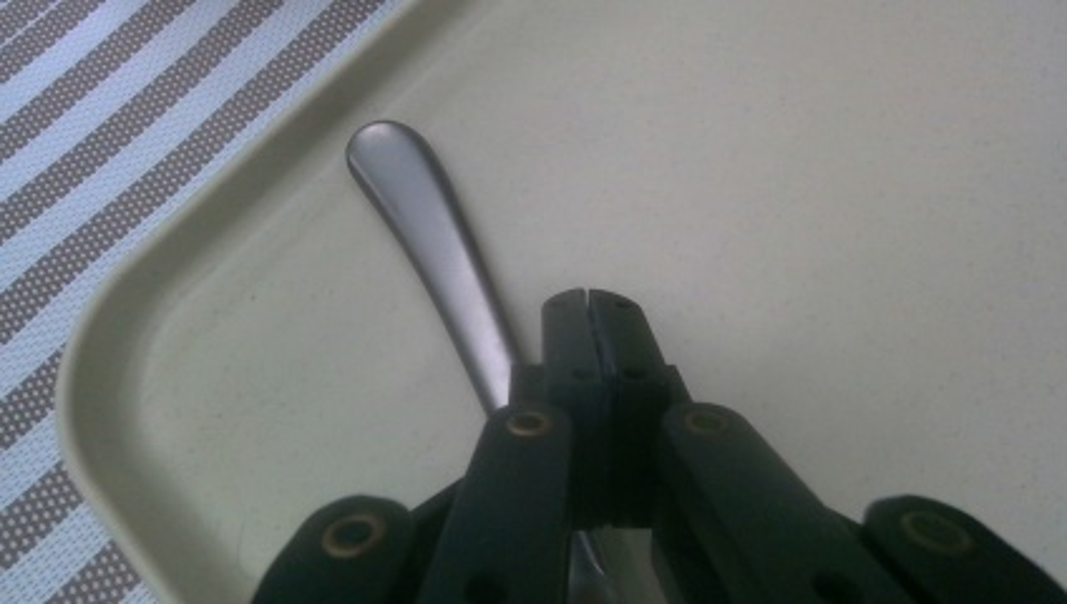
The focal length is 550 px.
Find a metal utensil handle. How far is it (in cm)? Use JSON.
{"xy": [413, 215], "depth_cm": 12.4}
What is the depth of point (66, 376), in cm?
11.1
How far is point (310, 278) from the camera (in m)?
0.126
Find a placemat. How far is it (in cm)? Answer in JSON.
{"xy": [74, 124], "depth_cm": 14.6}
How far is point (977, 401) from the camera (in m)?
0.110
